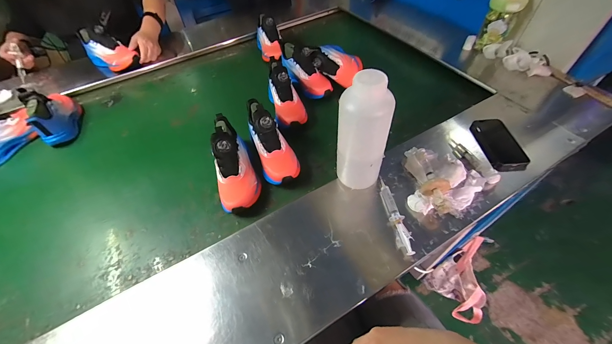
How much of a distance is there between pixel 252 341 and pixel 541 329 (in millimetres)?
1203

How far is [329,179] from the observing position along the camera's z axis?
2.041 feet

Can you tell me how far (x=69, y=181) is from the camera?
69.1 cm

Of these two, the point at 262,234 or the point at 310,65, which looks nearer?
the point at 262,234

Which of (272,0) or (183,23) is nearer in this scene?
(272,0)

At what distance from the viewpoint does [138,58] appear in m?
0.923

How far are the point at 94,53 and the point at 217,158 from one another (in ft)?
2.507

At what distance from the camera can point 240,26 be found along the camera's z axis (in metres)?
1.346

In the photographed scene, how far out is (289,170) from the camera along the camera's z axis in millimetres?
602

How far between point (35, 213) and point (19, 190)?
0.369 feet

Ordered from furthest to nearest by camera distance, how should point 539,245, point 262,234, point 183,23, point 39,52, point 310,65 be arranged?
point 183,23, point 539,245, point 39,52, point 310,65, point 262,234

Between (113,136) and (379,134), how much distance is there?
0.779 meters

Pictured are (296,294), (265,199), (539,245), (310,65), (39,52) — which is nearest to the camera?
(296,294)

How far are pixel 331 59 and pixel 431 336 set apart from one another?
29.42 inches

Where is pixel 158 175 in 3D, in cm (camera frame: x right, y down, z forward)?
(-37.6, 1.0, 66.2)

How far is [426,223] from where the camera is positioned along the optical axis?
1.763 feet

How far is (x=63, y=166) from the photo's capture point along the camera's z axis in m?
0.725

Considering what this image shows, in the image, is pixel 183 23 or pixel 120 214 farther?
pixel 183 23

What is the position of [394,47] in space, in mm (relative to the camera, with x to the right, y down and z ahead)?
(327, -458, 954)

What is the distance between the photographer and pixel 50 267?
1.753ft

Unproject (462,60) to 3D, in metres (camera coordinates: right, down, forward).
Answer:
(0.558, -0.398, 0.927)

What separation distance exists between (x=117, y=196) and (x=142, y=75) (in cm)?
56.1

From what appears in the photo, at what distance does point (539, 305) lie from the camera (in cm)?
104.1
